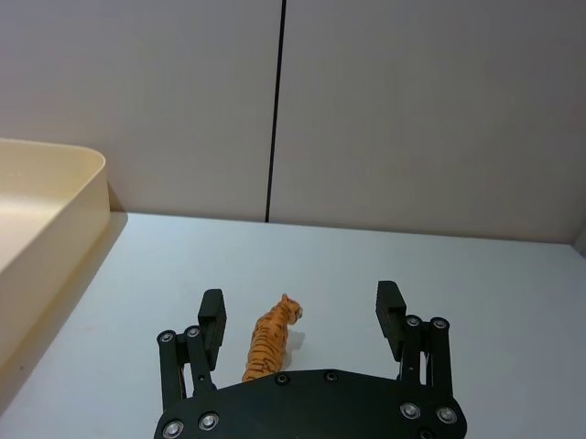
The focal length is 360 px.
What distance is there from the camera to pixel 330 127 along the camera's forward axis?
1.312 feet

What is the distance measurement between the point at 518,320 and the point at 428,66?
0.899 feet

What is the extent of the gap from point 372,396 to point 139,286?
295 millimetres

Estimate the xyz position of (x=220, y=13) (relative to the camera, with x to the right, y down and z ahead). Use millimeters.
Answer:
(-67, -193, 333)

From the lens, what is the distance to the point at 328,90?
0.376 metres

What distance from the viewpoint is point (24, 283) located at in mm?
261

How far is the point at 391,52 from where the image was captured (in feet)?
1.166

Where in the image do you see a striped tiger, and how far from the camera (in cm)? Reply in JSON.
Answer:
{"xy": [271, 340], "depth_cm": 24.6}

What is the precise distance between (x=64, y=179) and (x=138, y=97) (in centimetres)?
13.8

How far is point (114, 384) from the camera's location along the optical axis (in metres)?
0.263

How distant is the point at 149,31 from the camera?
1.115 ft

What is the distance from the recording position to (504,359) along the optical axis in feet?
1.043

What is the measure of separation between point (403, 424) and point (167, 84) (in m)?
0.370

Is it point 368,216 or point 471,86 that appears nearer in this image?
point 471,86

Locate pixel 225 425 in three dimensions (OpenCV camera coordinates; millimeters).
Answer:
(-19, 58, 101)

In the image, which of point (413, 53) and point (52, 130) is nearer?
point (413, 53)

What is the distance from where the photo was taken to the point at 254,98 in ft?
1.247

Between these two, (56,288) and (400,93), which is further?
(400,93)
